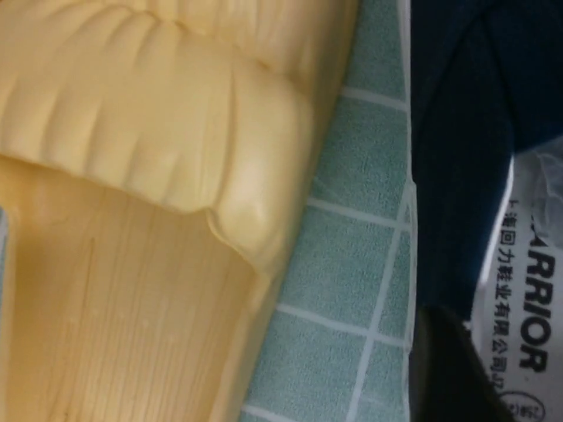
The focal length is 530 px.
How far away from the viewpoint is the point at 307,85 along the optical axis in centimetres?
15.1

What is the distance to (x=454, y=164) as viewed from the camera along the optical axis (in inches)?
5.01

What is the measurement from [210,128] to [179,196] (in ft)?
0.06

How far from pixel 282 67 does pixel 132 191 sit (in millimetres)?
51

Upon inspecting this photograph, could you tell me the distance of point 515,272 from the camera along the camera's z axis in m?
0.18

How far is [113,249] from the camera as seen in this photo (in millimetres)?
182

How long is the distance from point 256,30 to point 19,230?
0.10m

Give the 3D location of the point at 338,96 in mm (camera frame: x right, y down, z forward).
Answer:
(20, -39, 181)

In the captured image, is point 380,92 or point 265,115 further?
point 380,92

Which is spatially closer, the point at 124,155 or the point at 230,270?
the point at 124,155

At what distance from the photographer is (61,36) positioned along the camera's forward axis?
0.415 ft

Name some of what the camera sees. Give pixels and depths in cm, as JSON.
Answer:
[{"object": "insole", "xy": [539, 293], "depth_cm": 17.5}, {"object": "navy side wall", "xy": [457, 176], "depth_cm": 12.6}]

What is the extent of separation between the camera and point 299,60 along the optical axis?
147 millimetres

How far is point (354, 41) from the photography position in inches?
7.06

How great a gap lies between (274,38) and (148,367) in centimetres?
11.7

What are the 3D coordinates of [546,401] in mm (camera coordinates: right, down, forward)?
(90, 65, 176)

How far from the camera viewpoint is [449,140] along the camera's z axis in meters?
0.13
